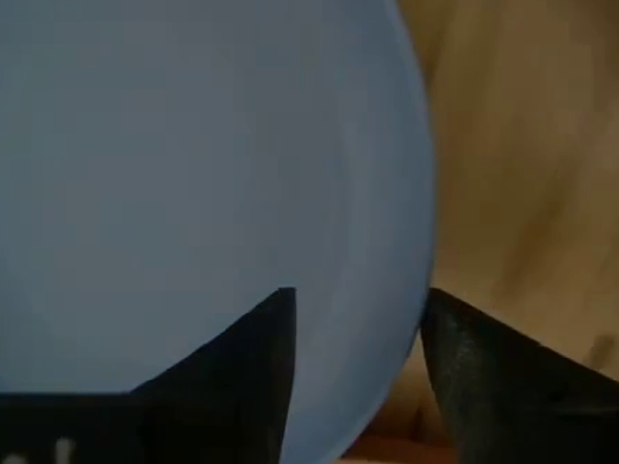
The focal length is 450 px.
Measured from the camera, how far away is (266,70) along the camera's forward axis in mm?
117

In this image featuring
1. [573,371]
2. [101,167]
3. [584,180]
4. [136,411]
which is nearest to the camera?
[136,411]

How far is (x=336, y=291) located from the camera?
127 mm

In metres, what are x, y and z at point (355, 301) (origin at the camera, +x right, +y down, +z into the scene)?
(0.013, 0.019, 0.124)

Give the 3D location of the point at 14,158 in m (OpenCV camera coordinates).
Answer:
(-0.096, -0.024, 0.150)

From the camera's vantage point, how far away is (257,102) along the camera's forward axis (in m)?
0.120

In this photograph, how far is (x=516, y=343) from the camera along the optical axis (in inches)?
2.90

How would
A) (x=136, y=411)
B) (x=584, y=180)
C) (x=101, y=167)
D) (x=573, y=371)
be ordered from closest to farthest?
1. (x=136, y=411)
2. (x=573, y=371)
3. (x=584, y=180)
4. (x=101, y=167)

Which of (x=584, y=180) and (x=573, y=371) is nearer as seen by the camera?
(x=573, y=371)

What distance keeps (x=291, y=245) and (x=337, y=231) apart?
0.048ft

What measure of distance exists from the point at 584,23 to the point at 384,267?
71 millimetres

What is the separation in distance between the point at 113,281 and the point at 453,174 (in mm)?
113

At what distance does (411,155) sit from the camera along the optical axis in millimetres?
104

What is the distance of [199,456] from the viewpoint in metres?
0.043

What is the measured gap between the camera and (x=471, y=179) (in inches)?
4.39

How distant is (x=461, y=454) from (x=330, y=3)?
100mm

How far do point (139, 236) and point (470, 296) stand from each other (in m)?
0.101

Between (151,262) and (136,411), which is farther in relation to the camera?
(151,262)

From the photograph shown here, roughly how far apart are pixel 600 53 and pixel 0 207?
18.3 cm

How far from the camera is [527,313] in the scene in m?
0.116

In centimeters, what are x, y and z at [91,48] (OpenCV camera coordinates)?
(-6.2, -5.2, 13.0)

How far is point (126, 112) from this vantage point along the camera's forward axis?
0.133 m
